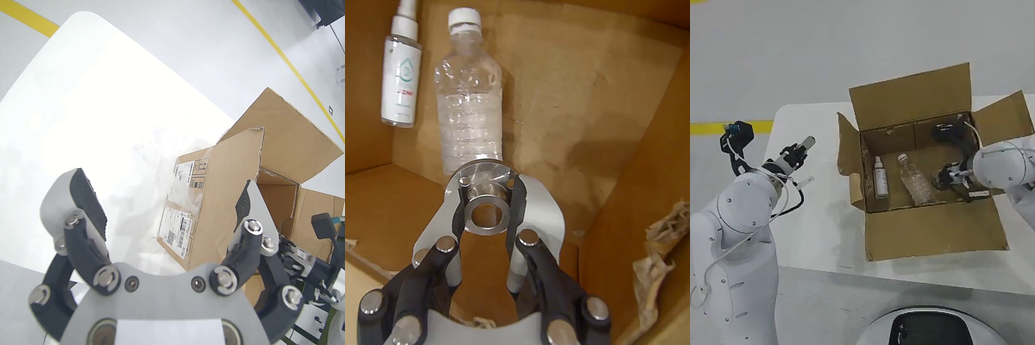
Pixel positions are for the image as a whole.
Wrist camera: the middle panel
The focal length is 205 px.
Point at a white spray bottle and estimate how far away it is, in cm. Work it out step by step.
Pixel: (401, 83)
Edge pixels: (383, 57), (420, 60)
Span in the image = sqrt((420 - 383)^2 + (60 - 57)^2) = 37 px
True span: about 4.0 cm
Distance from the camera = focal length * true span / span in the image = 205 * 4.0 / 37 = 22.2 cm
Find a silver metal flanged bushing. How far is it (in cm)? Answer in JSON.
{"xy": [484, 216], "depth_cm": 14.1}
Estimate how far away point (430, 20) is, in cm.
21.7
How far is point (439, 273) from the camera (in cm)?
7.8
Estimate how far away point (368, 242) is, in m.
0.166
